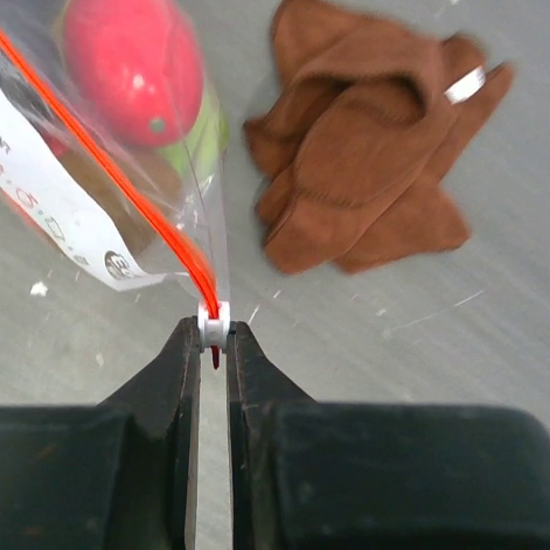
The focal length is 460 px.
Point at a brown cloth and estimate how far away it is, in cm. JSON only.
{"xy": [362, 134], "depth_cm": 30.9}
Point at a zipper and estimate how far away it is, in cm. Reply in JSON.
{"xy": [183, 246], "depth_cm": 13.5}
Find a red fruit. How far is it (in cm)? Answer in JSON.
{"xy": [131, 53], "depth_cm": 19.6}
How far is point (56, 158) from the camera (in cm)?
16.0
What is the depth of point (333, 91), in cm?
30.8
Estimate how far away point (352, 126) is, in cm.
30.6
